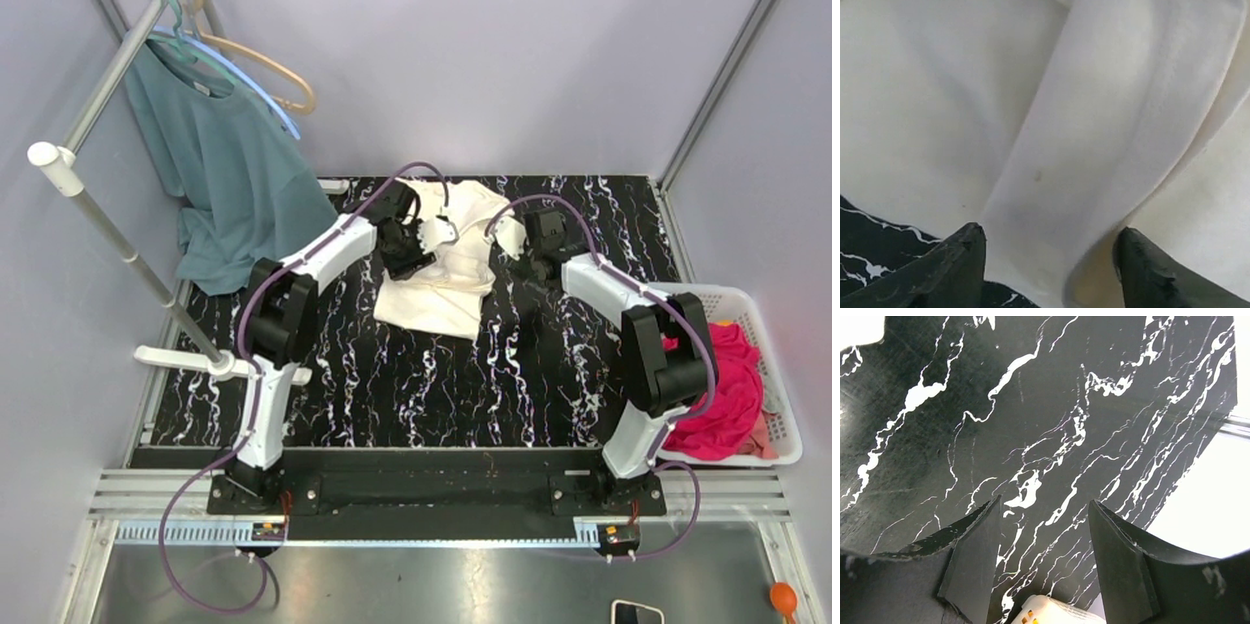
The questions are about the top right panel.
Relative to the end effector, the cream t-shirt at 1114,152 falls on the right.
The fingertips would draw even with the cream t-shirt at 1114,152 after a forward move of 1.7 centimeters.
